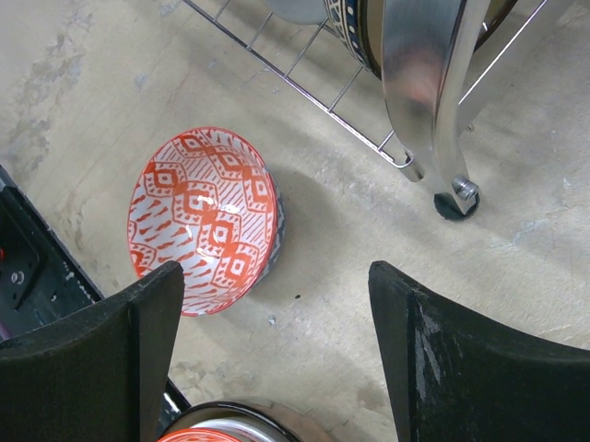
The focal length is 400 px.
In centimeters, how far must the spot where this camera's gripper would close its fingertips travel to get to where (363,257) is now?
11.3

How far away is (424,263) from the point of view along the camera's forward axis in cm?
23.3

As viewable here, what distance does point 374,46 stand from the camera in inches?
5.95

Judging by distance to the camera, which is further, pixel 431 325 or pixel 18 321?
pixel 18 321

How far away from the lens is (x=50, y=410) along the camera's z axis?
0.200 feet

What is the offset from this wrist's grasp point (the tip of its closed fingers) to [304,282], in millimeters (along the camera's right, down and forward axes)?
(13, 23, 118)

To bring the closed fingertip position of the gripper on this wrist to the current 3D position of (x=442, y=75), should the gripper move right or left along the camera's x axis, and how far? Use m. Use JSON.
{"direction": "right", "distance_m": 0.040}

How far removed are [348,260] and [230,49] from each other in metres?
0.196

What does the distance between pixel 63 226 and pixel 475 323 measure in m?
0.413

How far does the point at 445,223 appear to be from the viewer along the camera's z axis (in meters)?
0.231

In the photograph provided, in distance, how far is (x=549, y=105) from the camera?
215 mm

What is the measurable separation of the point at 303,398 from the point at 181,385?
105 mm

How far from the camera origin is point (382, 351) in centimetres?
13.4

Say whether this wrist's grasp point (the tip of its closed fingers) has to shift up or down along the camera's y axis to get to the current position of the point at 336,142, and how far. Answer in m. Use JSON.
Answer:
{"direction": "up", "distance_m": 0.070}

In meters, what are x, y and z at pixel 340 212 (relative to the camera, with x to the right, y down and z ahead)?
(0.029, -0.006, 0.261)

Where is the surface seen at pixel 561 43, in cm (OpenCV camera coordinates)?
(14.1, -9.4, 21.6)

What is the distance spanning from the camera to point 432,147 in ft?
0.389

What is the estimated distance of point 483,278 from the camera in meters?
0.219

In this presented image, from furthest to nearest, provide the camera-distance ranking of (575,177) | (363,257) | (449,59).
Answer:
(363,257), (575,177), (449,59)

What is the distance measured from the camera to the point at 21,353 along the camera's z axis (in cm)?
6.3

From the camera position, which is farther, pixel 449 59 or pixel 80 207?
pixel 80 207

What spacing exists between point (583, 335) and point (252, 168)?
20.4cm

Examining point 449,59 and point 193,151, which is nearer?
point 449,59

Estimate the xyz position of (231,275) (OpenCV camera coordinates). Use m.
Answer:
(-0.044, 0.038, 0.275)

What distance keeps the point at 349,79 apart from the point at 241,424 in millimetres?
217

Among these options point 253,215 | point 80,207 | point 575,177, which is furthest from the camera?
point 80,207

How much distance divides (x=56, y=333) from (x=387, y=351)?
0.093 metres
